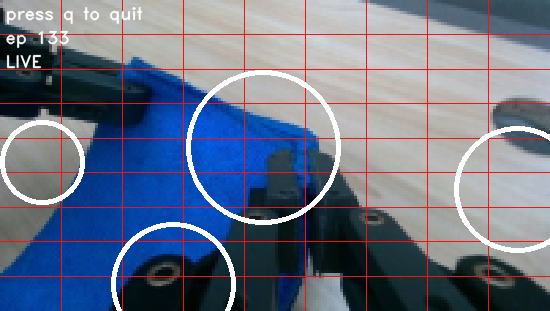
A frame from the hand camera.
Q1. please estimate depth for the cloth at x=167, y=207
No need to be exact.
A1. 136 millimeters

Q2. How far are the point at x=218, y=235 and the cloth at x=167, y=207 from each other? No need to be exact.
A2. 29 millimeters

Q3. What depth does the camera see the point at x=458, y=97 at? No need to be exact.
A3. 205 millimeters

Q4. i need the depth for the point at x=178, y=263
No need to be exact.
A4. 59 millimeters

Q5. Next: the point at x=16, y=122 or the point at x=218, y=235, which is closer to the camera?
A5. the point at x=218, y=235

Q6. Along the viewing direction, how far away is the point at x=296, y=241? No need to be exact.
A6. 79 millimeters

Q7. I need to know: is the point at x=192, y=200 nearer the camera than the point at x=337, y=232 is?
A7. no

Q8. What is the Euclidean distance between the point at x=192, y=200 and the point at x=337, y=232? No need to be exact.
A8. 79 millimeters

